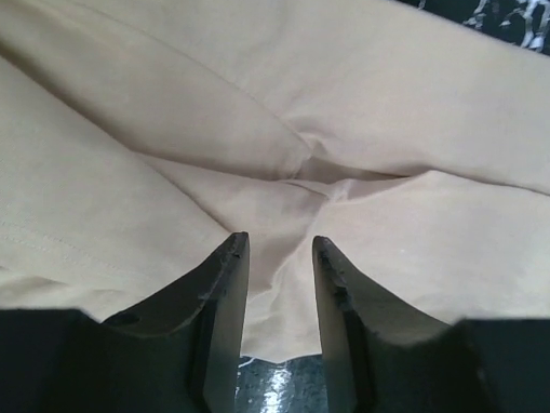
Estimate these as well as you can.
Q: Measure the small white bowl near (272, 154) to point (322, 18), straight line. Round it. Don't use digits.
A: Not in this picture.
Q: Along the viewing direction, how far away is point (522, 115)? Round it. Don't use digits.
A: Eleven inches.
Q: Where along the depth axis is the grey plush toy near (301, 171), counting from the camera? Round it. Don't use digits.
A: Not visible.
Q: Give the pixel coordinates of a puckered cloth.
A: (425, 124)
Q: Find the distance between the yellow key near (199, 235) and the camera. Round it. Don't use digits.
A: Yellow key not found.
